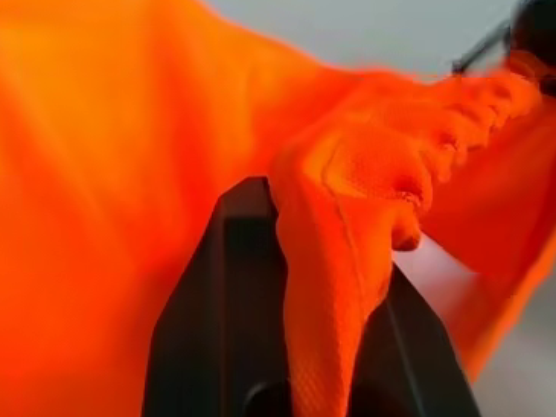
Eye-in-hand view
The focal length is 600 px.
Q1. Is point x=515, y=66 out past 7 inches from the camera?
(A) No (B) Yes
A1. A

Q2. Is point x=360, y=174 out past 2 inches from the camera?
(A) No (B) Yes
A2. B

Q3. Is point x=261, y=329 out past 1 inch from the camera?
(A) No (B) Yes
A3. B

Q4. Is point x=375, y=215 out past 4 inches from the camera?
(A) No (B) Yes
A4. A

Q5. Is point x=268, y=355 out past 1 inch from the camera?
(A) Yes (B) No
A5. A

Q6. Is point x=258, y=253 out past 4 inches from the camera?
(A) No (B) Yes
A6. A

